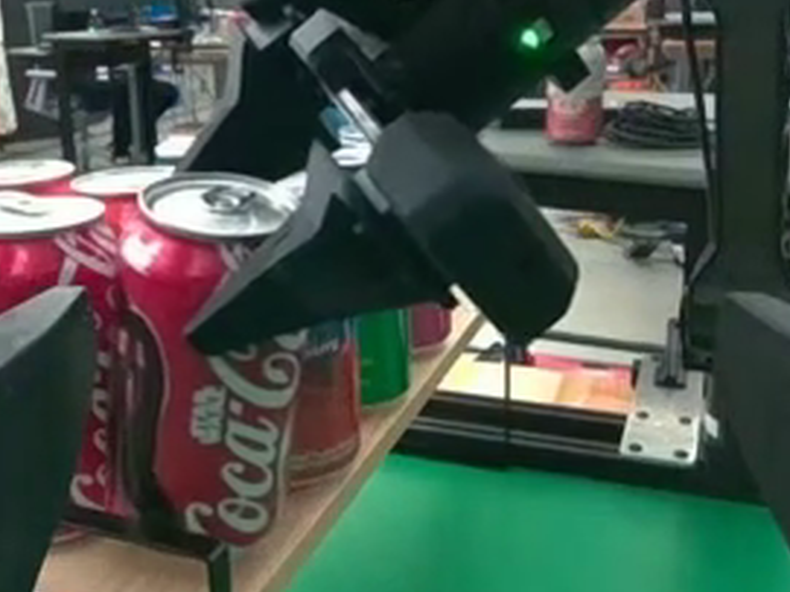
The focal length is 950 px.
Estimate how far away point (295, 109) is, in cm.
33.9
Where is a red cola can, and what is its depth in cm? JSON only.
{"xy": [33, 243], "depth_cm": 32.9}
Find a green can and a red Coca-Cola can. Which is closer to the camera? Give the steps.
Green can: at (383, 386), depth ≈ 44.8 cm
Red Coca-Cola can: at (208, 406), depth ≈ 29.9 cm
Compare the depths: 29.9 < 44.8
Answer: red Coca-Cola can
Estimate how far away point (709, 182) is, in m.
0.59
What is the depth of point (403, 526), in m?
0.62
